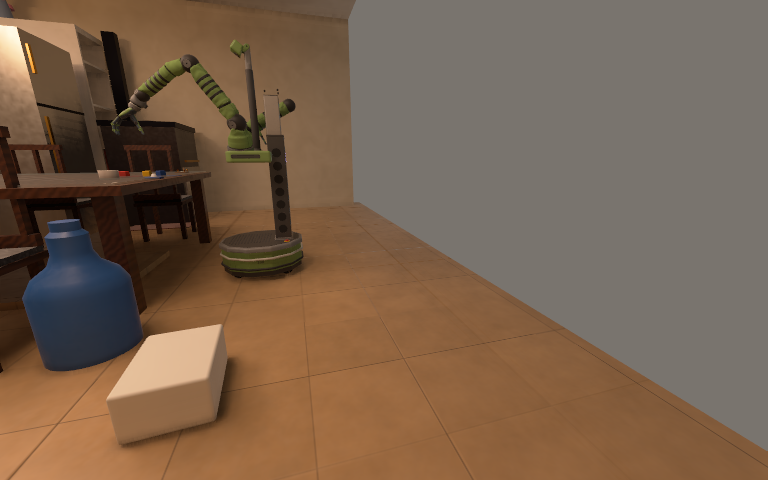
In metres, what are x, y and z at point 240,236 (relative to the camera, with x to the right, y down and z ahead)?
(-1.188, -0.029, 2.580)

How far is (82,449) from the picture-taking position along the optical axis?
3.196ft

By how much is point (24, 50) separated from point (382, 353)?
4.53 meters

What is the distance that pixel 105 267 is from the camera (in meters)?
1.42

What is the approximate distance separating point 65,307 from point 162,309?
624 mm

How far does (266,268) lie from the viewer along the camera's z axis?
2298mm

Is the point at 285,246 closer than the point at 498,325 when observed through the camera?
No

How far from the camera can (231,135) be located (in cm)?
207.4

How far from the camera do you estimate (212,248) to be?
10.468ft

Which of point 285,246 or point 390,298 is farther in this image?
point 285,246

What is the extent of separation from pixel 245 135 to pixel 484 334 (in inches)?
76.49

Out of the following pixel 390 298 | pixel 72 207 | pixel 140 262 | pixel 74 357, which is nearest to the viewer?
pixel 74 357

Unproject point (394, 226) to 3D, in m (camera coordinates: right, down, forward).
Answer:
(0.141, -0.181, 4.188)

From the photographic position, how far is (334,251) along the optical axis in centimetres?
306.2

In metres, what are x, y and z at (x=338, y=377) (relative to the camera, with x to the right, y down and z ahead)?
(-0.188, 0.569, 1.290)

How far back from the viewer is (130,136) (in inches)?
158.82

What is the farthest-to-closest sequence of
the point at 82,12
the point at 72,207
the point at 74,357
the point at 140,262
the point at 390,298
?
1. the point at 82,12
2. the point at 72,207
3. the point at 140,262
4. the point at 390,298
5. the point at 74,357

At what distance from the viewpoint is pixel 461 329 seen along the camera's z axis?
64.86 inches

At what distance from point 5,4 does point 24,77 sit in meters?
1.84

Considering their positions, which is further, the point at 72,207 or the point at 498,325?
the point at 72,207

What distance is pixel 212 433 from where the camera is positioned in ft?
3.37

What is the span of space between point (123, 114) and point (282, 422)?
82.10 inches

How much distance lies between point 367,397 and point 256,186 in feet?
16.90
